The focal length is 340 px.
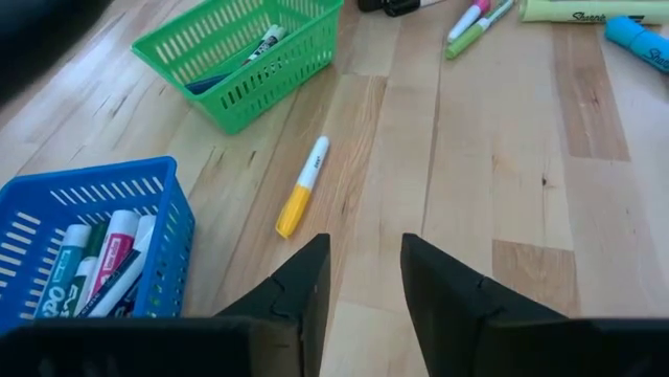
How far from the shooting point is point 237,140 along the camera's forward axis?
0.932 feet

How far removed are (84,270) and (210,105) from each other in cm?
13.7

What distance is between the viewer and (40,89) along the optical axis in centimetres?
36.3

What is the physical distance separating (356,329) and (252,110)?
0.191m

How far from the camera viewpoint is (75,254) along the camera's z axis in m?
0.221

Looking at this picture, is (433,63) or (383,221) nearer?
(383,221)

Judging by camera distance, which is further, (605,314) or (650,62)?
(650,62)

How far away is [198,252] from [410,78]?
0.738 feet

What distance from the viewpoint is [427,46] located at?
32.0 cm

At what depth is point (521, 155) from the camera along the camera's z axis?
0.242 metres

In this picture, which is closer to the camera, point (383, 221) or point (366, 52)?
point (383, 221)

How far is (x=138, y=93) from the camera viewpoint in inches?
13.29

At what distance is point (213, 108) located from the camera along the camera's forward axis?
0.829ft

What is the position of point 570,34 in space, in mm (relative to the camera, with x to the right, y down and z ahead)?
(213, -144, 305)

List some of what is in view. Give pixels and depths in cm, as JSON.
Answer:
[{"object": "yellow-capped marker", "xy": [301, 186], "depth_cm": 23.8}]

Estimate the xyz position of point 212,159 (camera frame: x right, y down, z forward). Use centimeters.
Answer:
(-10.2, -2.6, 27.7)

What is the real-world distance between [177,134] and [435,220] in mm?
230

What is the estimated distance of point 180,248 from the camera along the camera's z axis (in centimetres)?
21.1
